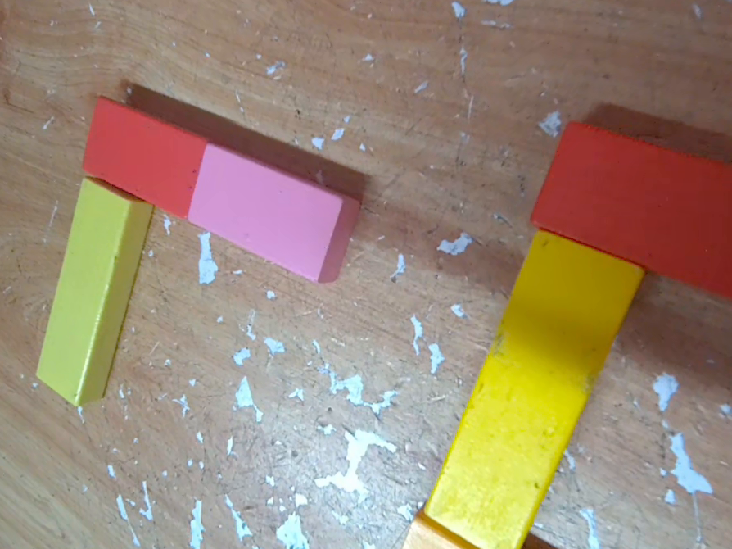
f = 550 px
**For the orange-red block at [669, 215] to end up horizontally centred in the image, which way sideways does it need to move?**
Left

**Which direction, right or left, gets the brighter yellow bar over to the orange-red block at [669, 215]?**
Right

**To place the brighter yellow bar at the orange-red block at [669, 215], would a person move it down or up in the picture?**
Up

